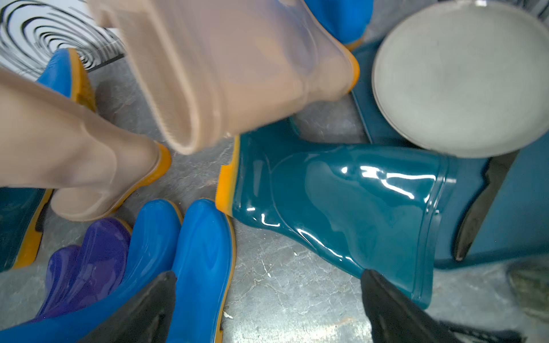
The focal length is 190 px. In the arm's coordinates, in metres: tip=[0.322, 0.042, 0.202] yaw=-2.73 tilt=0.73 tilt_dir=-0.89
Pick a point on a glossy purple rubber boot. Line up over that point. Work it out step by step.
Glossy purple rubber boot: at (96, 275)
Where the gripper would land: (298, 243)
Offset right in the picture ≈ -0.310 m
Offset up in the picture ≈ -0.053 m
Picture right, in the arm's axes = (cos(yaw), sin(yaw)) = (cos(-2.73), sin(-2.73)) = (-0.916, -0.400)
Picture up, in the arm's axes = (-sin(yaw), cos(yaw)) = (0.400, -0.916)
Move = offset right × picture right + offset up × picture up = -0.310 × (-0.916, -0.400) + (-0.053) × (0.400, -0.916) = (0.263, 0.173) m
New position = tip + move = (0.322, 0.042) + (0.263, 0.173) = (0.585, 0.215) m
Length of the move = √(0.263² + 0.173²) = 0.315 m
Lined up already (within 0.02 m)? 0.315 ≥ 0.02, so no
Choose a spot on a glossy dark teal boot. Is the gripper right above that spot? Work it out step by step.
Glossy dark teal boot: at (355, 200)
Where the gripper would land: (298, 243)
Offset right in the picture ≈ 0.073 m
Offset up in the picture ≈ 0.051 m
Picture right, in the arm's axes = (cos(yaw), sin(yaw)) = (cos(-2.73), sin(-2.73)) = (-0.916, -0.400)
Picture up, in the arm's axes = (-sin(yaw), cos(yaw)) = (0.400, -0.916)
Move = offset right × picture right + offset up × picture up = 0.073 × (-0.916, -0.400) + 0.051 × (0.400, -0.916) = (-0.046, -0.076) m
New position = tip + move = (0.322, 0.042) + (-0.046, -0.076) = (0.276, -0.034) m
Length of the move = √((-0.046)² + (-0.076)²) = 0.089 m
Lined up (within 0.02 m)? 0.089 ≥ 0.02, so no
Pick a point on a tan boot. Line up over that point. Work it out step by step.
Tan boot: at (63, 149)
Where the gripper would land: (298, 243)
Offset right in the picture ≈ -0.255 m
Offset up in the picture ≈ 0.098 m
Picture right, in the arm's axes = (cos(yaw), sin(yaw)) = (cos(-2.73), sin(-2.73)) = (-0.916, -0.400)
Picture up, in the arm's axes = (-sin(yaw), cos(yaw)) = (0.400, -0.916)
Move = offset right × picture right + offset up × picture up = -0.255 × (-0.916, -0.400) + 0.098 × (0.400, -0.916) = (0.273, 0.012) m
New position = tip + move = (0.322, 0.042) + (0.273, 0.012) = (0.595, 0.054) m
Length of the move = √(0.273² + 0.012²) = 0.273 m
Lined up already (within 0.02 m)? 0.273 ≥ 0.02, so no
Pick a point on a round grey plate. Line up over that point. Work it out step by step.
Round grey plate: at (460, 74)
Where the gripper would land: (298, 243)
Offset right in the picture ≈ 0.221 m
Offset up in the picture ≈ 0.209 m
Picture right, in the arm's axes = (cos(yaw), sin(yaw)) = (cos(-2.73), sin(-2.73)) = (-0.916, -0.400)
Picture up, in the arm's axes = (-sin(yaw), cos(yaw)) = (0.400, -0.916)
Move = offset right × picture right + offset up × picture up = 0.221 × (-0.916, -0.400) + 0.209 × (0.400, -0.916) = (-0.119, -0.280) m
New position = tip + move = (0.322, 0.042) + (-0.119, -0.280) = (0.203, -0.238) m
Length of the move = √((-0.119)² + (-0.280)²) = 0.304 m
Lined up already (within 0.02 m)? 0.304 ≥ 0.02, so no
